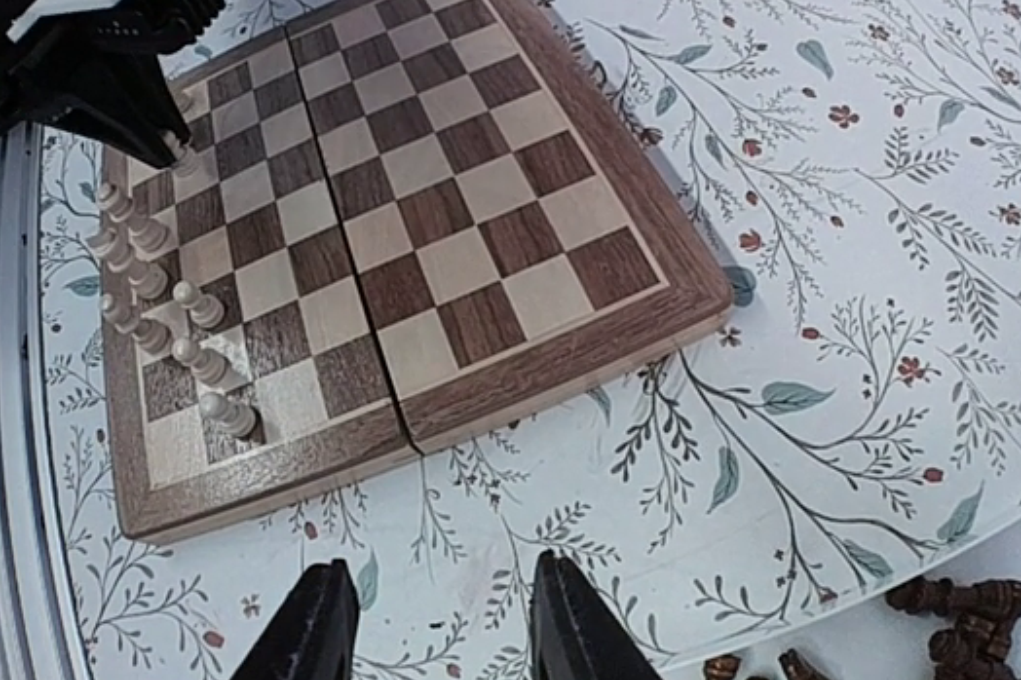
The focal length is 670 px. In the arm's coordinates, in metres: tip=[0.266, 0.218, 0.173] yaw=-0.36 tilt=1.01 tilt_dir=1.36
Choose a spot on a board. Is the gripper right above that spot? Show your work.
Board: at (437, 242)
Where the gripper would land: (537, 601)
Gap right in the picture: about -0.030 m
Gap up in the picture: about 0.153 m
Picture right, in the arm's axes = (cos(yaw), sin(yaw)) = (cos(-0.36), sin(-0.36)) = (0.936, -0.352)
Picture up, in the arm's axes = (-sin(yaw), cos(yaw)) = (0.352, 0.936)
Move = gap right * picture right + gap up * picture up = -0.030 * (0.936, -0.352) + 0.153 * (0.352, 0.936) = (0.026, 0.154) m
Goal = tip + move = (0.266, 0.218) + (0.026, 0.154) = (0.292, 0.372) m
Length of the move = sqrt(0.026^2 + 0.154^2) = 0.156 m
Lined up (within 0.02 m)? 0.156 >= 0.02, so no
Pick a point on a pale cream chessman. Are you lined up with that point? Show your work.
Pale cream chessman: at (207, 312)
Where the gripper would land: (537, 601)
Gap right in the picture: about -0.139 m
Gap up in the picture: about 0.128 m
Picture right, in the arm's axes = (cos(yaw), sin(yaw)) = (cos(-0.36), sin(-0.36)) = (0.936, -0.352)
Picture up, in the arm's axes = (-sin(yaw), cos(yaw)) = (0.352, 0.936)
Move = gap right * picture right + gap up * picture up = -0.139 * (0.936, -0.352) + 0.128 * (0.352, 0.936) = (-0.085, 0.169) m
Goal = tip + move = (0.266, 0.218) + (-0.085, 0.169) = (0.181, 0.387) m
Length of the move = sqrt((-0.085)^2 + 0.169^2) = 0.189 m
Lined up (within 0.02 m)? 0.189 >= 0.02, so no
